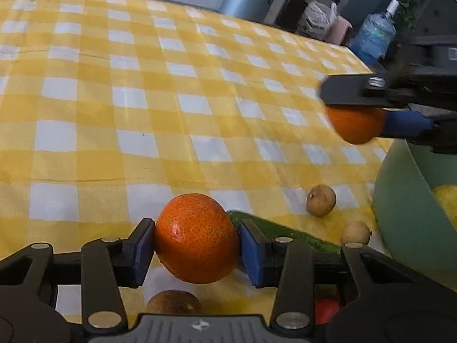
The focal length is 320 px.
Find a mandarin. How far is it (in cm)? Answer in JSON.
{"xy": [197, 238], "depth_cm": 12.5}
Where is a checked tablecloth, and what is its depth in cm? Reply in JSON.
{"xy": [70, 104], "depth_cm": 24.0}
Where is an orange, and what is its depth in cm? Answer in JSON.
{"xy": [353, 125], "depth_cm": 16.3}
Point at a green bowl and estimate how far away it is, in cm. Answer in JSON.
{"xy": [413, 225], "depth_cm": 21.3}
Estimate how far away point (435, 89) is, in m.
0.104
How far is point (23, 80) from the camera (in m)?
0.239
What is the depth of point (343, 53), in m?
0.633
